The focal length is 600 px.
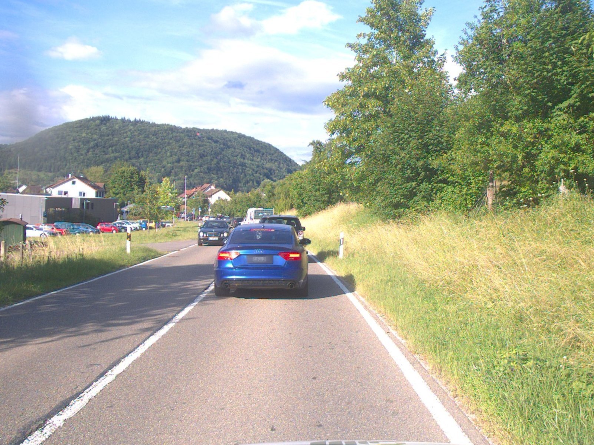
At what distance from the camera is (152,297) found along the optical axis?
11478 millimetres

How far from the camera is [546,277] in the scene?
26.9ft

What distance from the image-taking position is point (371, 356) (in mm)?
6775

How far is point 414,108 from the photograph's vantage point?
2933 centimetres

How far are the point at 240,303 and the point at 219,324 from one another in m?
2.08

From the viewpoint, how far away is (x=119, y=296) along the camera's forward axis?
1166 centimetres

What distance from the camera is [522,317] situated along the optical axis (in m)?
7.93

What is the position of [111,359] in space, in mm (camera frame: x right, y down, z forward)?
(-2006, 1415, 6618)

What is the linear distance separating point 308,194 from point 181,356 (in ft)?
209

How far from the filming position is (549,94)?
17.0 meters

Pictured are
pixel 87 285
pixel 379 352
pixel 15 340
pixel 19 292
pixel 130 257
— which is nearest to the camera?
pixel 379 352

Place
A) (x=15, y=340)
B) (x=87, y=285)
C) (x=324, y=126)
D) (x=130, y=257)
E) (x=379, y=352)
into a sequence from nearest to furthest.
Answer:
1. (x=379, y=352)
2. (x=15, y=340)
3. (x=87, y=285)
4. (x=130, y=257)
5. (x=324, y=126)

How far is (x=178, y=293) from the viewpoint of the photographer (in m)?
12.3

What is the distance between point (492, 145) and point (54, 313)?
37.6 feet

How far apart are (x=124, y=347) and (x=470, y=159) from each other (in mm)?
12247

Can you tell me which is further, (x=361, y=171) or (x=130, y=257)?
(x=361, y=171)

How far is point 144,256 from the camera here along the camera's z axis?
70.5 ft

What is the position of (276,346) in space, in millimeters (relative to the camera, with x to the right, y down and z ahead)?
(-242, 1433, 7307)

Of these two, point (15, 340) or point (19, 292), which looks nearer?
point (15, 340)

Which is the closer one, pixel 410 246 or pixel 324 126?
pixel 410 246

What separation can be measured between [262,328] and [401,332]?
6.28 ft

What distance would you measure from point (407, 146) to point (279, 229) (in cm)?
1777

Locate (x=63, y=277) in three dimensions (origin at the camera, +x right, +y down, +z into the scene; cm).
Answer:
(-525, 118, 1377)
